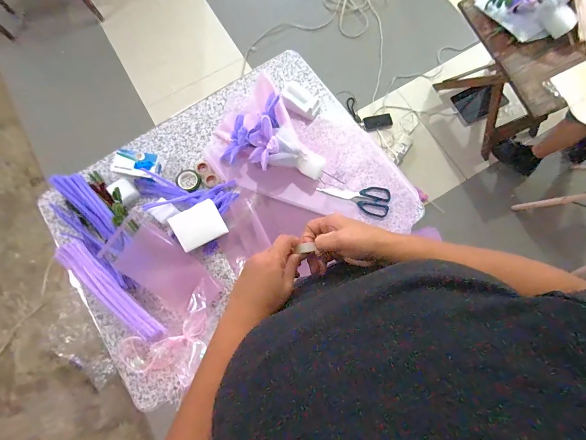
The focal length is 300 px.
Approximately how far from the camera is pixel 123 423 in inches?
52.56

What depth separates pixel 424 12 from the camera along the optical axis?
1.745 metres

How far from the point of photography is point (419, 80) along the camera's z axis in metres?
1.599

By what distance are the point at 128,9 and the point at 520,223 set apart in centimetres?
245.8

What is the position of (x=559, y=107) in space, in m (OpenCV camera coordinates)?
(0.886, -0.374, 0.994)

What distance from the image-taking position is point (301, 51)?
1750 mm

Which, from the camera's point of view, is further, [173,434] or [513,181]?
[513,181]

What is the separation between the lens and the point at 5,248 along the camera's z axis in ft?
4.764

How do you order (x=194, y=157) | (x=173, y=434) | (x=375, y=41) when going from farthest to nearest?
(x=375, y=41) > (x=194, y=157) > (x=173, y=434)

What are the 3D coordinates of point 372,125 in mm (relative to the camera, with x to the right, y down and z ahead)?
(413, -492, 1550)

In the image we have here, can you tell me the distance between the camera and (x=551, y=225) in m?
1.356

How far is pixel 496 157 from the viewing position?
1.454 m

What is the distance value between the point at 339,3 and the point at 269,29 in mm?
432

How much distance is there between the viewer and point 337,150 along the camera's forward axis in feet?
2.571

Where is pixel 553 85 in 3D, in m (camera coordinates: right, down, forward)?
(0.878, -0.451, 1.007)

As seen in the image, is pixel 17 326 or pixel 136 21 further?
pixel 136 21

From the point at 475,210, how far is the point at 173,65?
176.7 centimetres

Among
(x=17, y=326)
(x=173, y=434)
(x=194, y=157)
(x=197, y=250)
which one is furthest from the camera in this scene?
(x=17, y=326)

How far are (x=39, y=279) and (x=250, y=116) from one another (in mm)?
1383

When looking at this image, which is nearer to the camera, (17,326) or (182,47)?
(17,326)

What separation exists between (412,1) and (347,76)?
0.638m

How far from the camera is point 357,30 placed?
1.685 m

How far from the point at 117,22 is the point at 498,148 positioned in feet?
7.174
